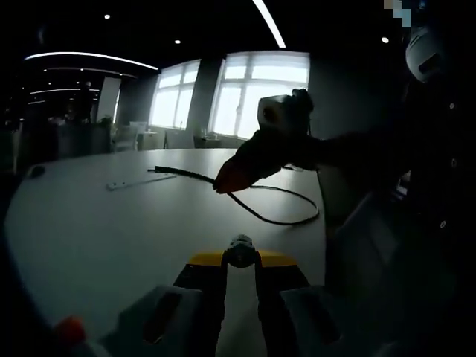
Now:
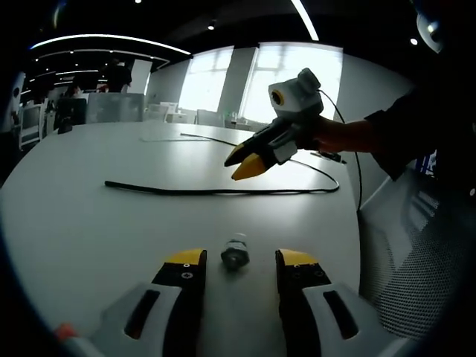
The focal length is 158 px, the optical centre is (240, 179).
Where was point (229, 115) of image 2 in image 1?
[198, 131]
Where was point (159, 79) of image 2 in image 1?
[128, 96]
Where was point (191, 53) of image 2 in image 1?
[159, 69]
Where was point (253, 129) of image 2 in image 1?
[223, 143]
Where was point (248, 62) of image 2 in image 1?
[214, 74]
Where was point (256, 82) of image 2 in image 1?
[223, 95]
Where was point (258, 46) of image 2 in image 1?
[225, 57]
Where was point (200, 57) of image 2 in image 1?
[168, 72]
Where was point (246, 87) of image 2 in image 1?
[214, 101]
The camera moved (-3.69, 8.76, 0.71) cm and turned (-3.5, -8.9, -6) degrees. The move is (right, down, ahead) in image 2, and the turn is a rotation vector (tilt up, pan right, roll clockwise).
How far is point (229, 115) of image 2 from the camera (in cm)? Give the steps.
In image 1: (198, 131)
Lens distortion: small
Corrected for the turn = (198, 131) rotated by (3.5, 8.9, 6) degrees = (228, 119)
Shift in y = 119 - 115 = 4 px, too small to triangulate
Depth ≈ 327.5 cm
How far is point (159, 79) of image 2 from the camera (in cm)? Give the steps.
In image 1: (128, 96)
Lens distortion: too large to triangulate
Depth ≈ 475.0 cm
